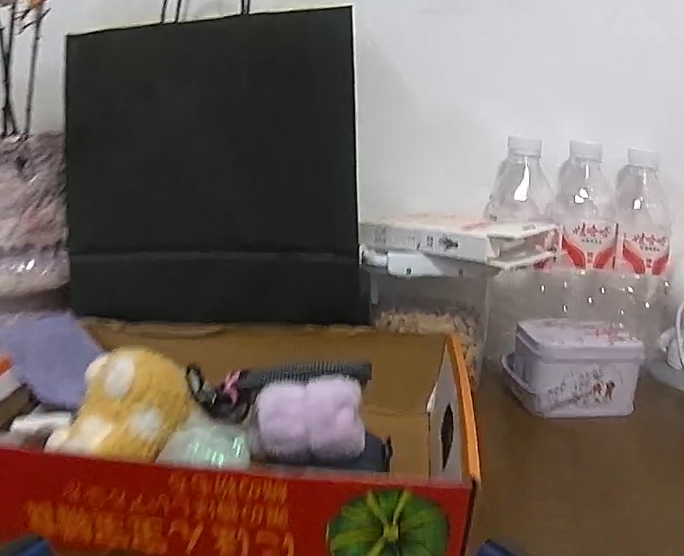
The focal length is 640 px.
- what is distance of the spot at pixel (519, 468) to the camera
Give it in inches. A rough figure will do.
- The range from the camera to the spot at pixel (519, 468) is 17 in.
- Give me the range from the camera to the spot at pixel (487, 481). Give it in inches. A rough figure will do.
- From the viewpoint of this photo, the spot at pixel (487, 481) is 16 in away.
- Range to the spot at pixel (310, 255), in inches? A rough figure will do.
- From the lens, the spot at pixel (310, 255) is about 20 in away.
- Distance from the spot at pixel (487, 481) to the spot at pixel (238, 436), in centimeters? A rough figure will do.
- Measured in 3D, the distance from the spot at pixel (238, 436) to the spot at pixel (487, 481) is 17 cm.
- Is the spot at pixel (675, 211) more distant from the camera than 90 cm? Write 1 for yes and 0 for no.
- 0
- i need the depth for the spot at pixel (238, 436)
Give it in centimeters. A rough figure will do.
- From the lens, the spot at pixel (238, 436) is about 35 cm away.
